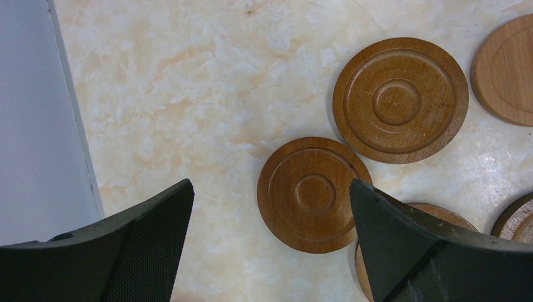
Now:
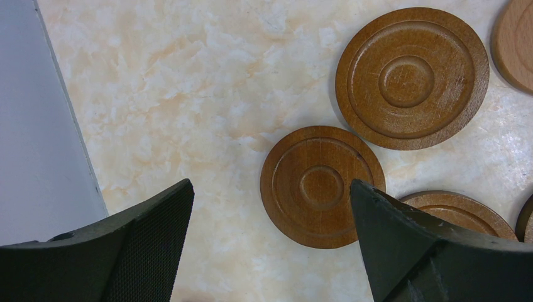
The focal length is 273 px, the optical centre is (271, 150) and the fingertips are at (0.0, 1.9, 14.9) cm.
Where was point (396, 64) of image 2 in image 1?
[388, 86]
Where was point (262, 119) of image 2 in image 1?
[262, 128]
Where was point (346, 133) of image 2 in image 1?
[340, 145]
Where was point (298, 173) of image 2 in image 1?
[293, 180]
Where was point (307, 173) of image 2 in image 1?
[301, 181]
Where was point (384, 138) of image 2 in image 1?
[375, 152]
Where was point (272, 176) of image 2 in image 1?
[269, 182]
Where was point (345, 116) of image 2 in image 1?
[340, 129]
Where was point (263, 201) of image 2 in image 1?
[259, 205]
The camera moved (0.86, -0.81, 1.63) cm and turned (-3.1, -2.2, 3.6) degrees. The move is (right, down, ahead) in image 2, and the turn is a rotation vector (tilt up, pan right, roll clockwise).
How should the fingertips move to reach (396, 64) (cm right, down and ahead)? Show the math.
Same point in image 1: (388, 86)
Lens distortion: small
Without the rotation = (388, 86) rotated by (3.1, 2.2, -3.6) degrees = (398, 61)
Disparity in y = 61 - 64 = -3 px, too small to triangulate
Estimated depth: about 21.5 cm
Right of the camera: about 10.0 cm
Down from the camera: about -6.9 cm
Offset = (right, down, depth) - fingertips = (10.0, -6.9, 21.5) - (0.0, 1.9, 14.9) = (10.0, -8.8, 6.6) cm
Would closing now pinch that exact spot? no
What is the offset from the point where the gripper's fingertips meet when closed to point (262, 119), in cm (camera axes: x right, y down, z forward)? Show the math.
Same point in image 1: (262, 128)
Lens distortion: small
Without the rotation = (262, 128) rotated by (3.1, 2.2, -3.6) degrees = (271, 113)
Disparity in x = 271 - 262 = 9 px, too small to triangulate
Estimated depth: about 25.8 cm
Right of the camera = (x - centre x) * depth / focal length = (262 - 271) * 25.8 / 273 = -0.9 cm
Down from the camera = (y - centre y) * depth / focal length = (119 - 150) * 25.8 / 273 = -2.9 cm
Offset = (right, down, depth) - fingertips = (-0.9, -2.9, 25.8) - (0.0, 1.9, 14.9) = (-0.9, -4.8, 10.9) cm
Would closing now pinch that exact spot? no
